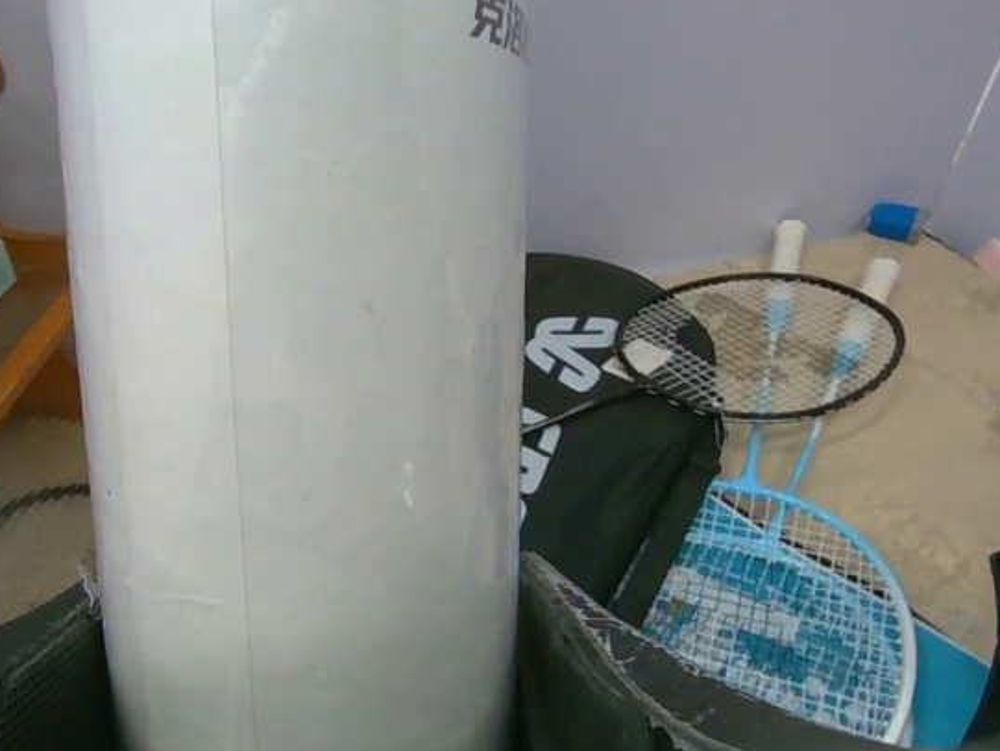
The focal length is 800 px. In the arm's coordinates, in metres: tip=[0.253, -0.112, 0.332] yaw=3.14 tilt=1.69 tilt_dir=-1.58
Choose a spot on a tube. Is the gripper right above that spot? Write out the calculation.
Tube: at (309, 391)
Spot straight below the gripper: below the picture
Error right in the picture ≈ 0.003 m
Error up in the picture ≈ -0.029 m, after correcting for the viewing angle (in raw pixels, the point is above the landing spot)
Picture right, in the arm's axes = (cos(yaw), sin(yaw)) = (cos(3.14), sin(3.14)) = (-1.000, 0.002)
Picture up, in the arm's axes = (-sin(yaw), cos(yaw)) = (-0.002, -1.000)
Move = error right * picture right + error up * picture up = 0.003 * (-1.000, 0.002) + (-0.029) * (-0.002, -1.000) = (-0.003, 0.029) m
New position = tip + move = (0.253, -0.112) + (-0.003, 0.029) = (0.250, -0.083) m
Distance to move = sqrt((-0.003)^2 + 0.029^2) = 0.029 m
Lined up (within 0.02 m)? 0.029 >= 0.02, so no
